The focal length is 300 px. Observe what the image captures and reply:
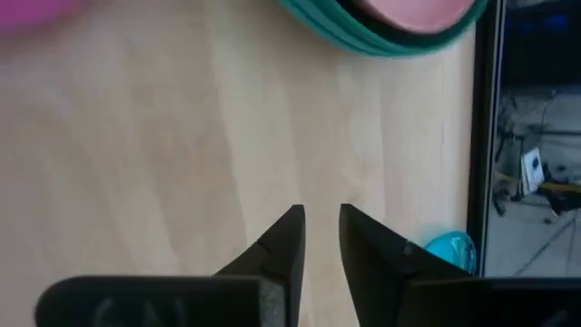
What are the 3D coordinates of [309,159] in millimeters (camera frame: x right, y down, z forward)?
(13, -5, 226)

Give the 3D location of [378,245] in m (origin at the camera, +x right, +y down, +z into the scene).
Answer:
(0.021, 0.020, 0.072)

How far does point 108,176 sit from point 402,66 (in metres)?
0.241

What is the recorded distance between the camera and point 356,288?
86 mm

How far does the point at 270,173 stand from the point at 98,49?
12.0cm

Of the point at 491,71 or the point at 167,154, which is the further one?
the point at 491,71

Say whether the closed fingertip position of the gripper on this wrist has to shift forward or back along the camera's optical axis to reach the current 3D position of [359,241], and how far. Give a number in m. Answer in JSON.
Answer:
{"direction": "back", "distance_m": 0.027}

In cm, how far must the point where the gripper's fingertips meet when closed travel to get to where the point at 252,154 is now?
10.0

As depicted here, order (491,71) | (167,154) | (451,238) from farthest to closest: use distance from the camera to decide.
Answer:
(451,238) > (491,71) > (167,154)

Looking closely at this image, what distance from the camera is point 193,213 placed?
0.606 ft

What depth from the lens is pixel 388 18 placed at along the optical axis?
0.159 m

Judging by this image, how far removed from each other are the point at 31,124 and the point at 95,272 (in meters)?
0.083

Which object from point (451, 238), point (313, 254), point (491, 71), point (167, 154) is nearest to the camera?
point (167, 154)

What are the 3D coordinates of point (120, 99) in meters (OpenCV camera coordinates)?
(-0.088, -0.034, 0.150)

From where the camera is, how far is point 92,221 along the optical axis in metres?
0.154

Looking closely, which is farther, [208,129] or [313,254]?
[313,254]

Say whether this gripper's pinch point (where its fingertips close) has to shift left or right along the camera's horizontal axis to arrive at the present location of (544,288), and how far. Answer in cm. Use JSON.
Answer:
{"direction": "right", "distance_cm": 2.0}

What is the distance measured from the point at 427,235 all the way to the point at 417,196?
6.0 cm

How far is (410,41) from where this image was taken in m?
0.186

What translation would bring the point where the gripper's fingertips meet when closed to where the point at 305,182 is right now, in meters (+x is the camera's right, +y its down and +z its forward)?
(0.000, -0.006, 0.119)

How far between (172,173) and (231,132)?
0.144ft

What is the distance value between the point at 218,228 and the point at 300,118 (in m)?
0.095

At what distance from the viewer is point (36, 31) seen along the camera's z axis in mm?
128

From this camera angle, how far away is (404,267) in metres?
0.062

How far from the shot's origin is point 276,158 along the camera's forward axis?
210 millimetres

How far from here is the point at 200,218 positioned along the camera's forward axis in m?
0.187

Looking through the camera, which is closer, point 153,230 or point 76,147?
point 76,147
